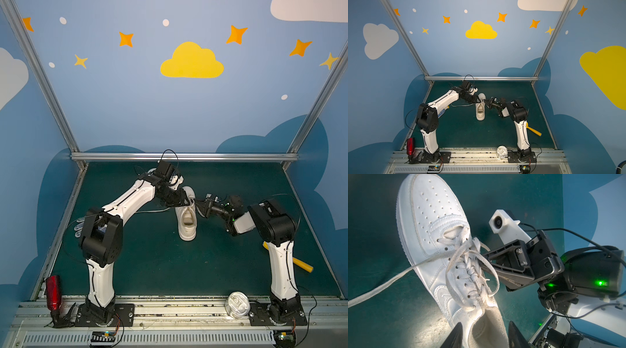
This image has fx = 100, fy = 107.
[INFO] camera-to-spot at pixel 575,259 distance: 0.160 m
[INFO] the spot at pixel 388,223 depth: 0.143 m
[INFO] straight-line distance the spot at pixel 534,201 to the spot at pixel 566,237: 0.295 m
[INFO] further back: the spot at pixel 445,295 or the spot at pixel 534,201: the spot at pixel 534,201
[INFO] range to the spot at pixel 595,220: 0.415 m
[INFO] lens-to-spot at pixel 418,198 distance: 0.123 m
